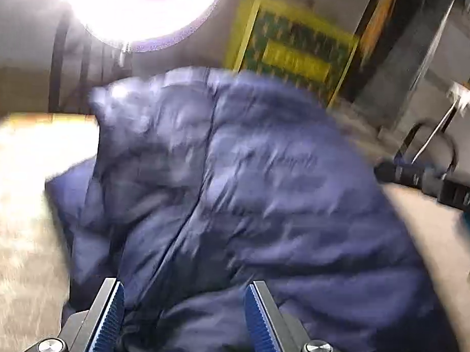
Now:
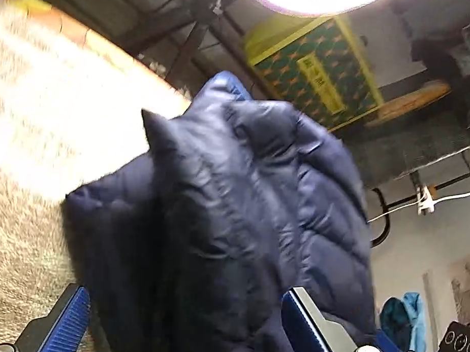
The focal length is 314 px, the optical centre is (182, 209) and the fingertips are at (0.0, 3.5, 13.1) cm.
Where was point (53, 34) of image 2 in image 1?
[31, 128]
